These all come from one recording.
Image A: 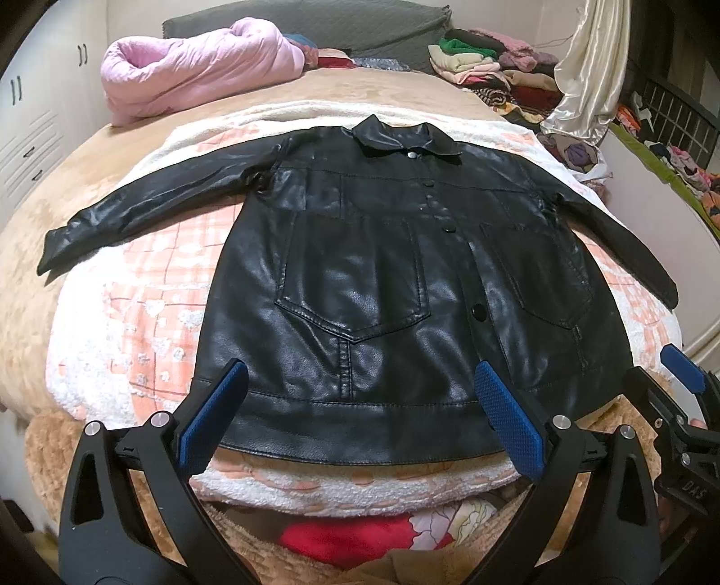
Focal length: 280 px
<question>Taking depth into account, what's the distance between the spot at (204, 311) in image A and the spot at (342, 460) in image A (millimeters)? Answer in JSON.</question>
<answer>{"result_mm": 149}</answer>
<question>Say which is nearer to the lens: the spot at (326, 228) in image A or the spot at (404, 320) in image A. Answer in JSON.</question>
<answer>{"result": "spot at (404, 320) in image A"}</answer>
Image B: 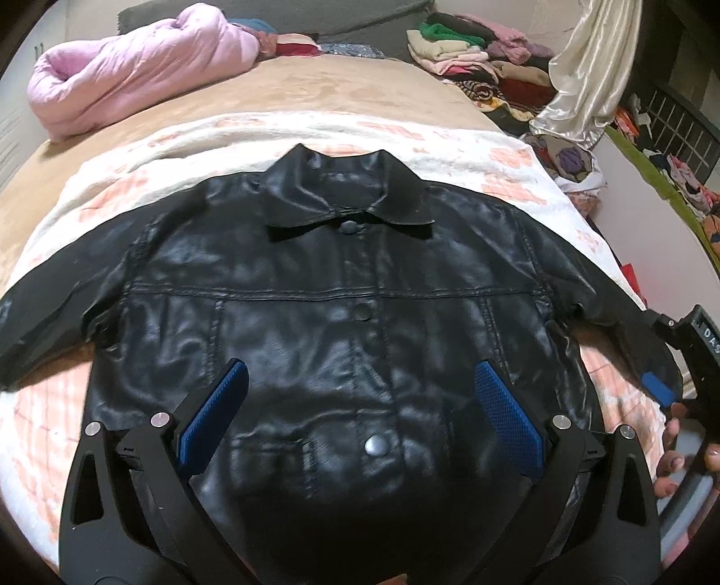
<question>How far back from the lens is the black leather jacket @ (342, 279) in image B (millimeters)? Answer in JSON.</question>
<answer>{"result_mm": 244}</answer>
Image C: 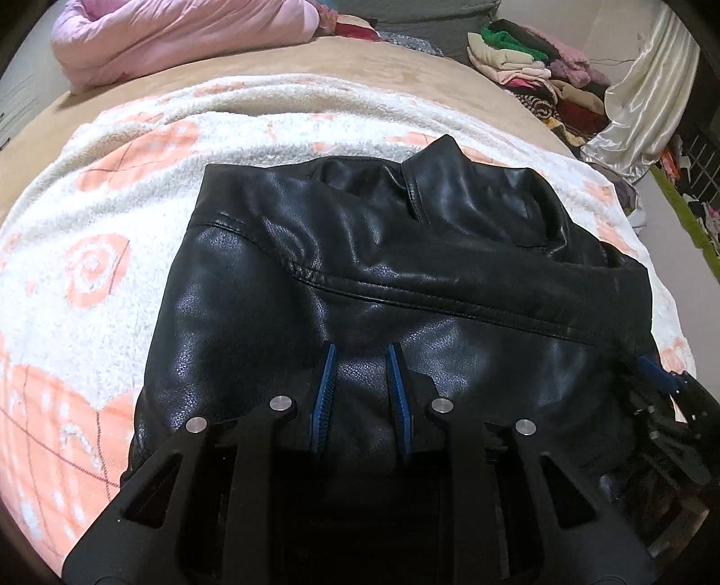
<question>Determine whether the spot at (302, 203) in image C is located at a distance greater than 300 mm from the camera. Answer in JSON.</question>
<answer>{"result": false}</answer>
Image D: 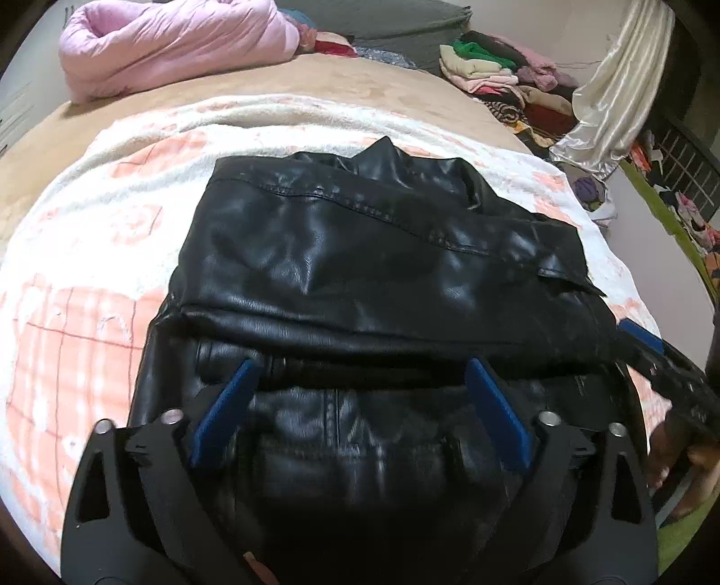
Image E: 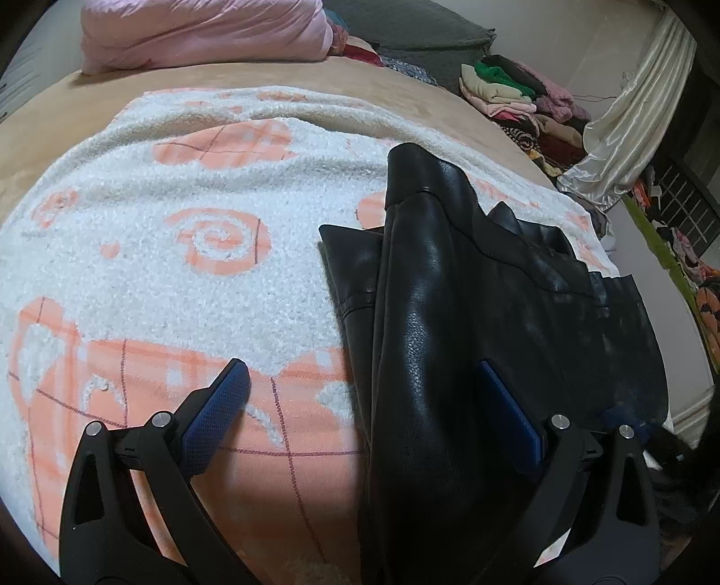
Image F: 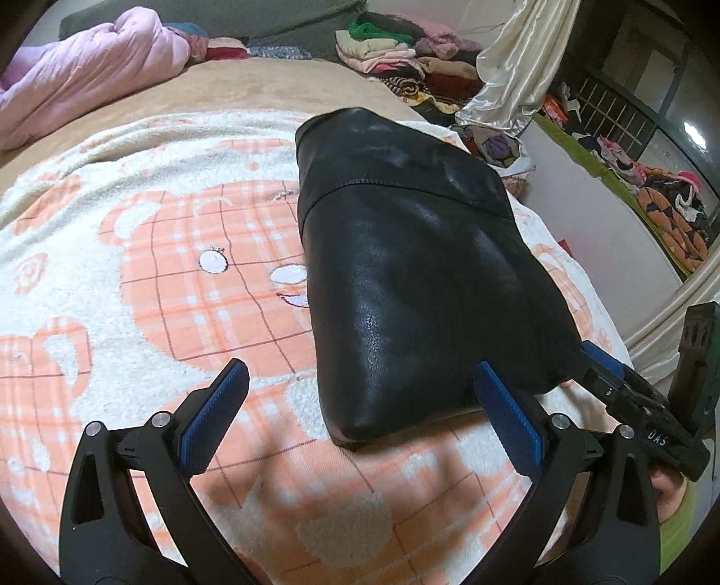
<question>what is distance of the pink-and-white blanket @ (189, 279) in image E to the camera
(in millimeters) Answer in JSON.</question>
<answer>{"result_mm": 131}</answer>
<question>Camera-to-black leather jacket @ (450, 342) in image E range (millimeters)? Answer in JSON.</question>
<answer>{"result_mm": 105}</answer>
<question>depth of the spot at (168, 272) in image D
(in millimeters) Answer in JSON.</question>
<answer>{"result_mm": 174}</answer>
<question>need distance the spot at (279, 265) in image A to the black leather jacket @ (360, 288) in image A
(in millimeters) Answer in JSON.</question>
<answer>{"result_mm": 72}</answer>
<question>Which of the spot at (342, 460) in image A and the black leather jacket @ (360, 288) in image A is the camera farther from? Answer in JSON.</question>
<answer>{"result": "black leather jacket @ (360, 288) in image A"}</answer>
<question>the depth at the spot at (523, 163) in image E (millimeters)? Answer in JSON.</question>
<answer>{"result_mm": 715}</answer>
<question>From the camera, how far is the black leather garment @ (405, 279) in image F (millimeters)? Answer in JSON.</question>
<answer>{"result_mm": 147}</answer>
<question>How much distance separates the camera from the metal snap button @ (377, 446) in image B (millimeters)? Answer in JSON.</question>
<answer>{"result_mm": 162}</answer>
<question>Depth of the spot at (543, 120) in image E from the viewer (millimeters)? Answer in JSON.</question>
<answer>{"result_mm": 1147}</answer>
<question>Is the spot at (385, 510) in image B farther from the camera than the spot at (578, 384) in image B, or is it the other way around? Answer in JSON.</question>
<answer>{"result": "spot at (578, 384) in image B"}</answer>
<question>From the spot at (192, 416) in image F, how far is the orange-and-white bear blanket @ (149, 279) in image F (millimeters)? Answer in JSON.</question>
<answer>{"result_mm": 174}</answer>
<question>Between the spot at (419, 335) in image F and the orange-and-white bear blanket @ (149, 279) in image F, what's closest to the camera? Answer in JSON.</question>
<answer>{"result": "spot at (419, 335) in image F"}</answer>
